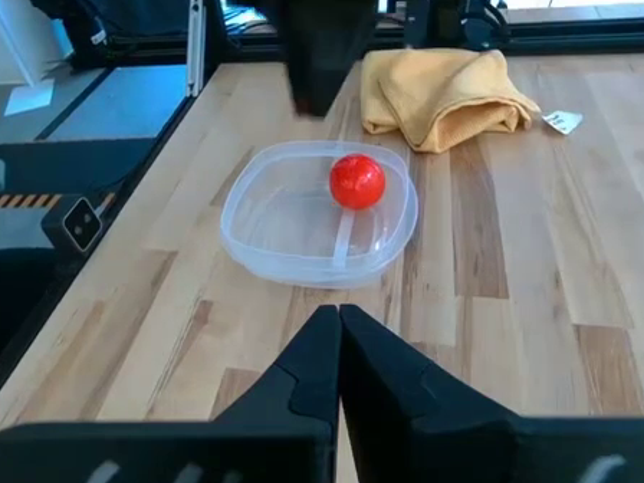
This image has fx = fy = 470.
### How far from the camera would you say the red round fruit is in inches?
18.1 in or so.

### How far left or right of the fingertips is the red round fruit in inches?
About 1.9 in right.

